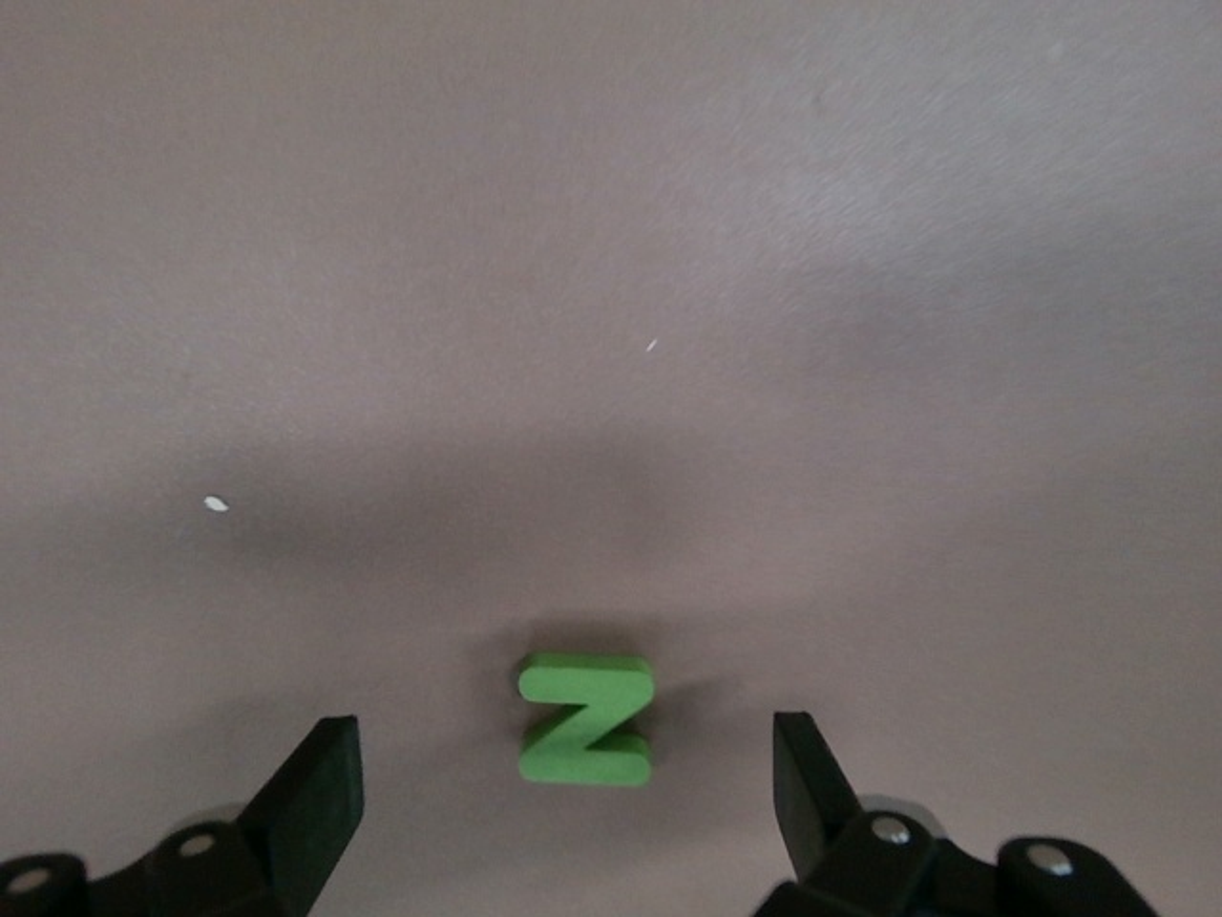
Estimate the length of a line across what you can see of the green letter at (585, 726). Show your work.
Real span ≈ 3.3 cm
Opposite edges: (583, 784), (588, 655)
Span in pixels = √((588 - 583)² + (784 - 655)²) = 129 px
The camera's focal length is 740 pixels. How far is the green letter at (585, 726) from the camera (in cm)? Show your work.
Depth = focal length × real span / span in pixels = 740 × 3.3 / 129 = 18.9 cm
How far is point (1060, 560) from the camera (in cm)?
17.7
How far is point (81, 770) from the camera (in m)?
0.189
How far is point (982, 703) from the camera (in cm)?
18.3
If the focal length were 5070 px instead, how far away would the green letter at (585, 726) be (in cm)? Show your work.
Depth = focal length × real span / span in pixels = 5070 × 3.3 / 129 = 129.7 cm
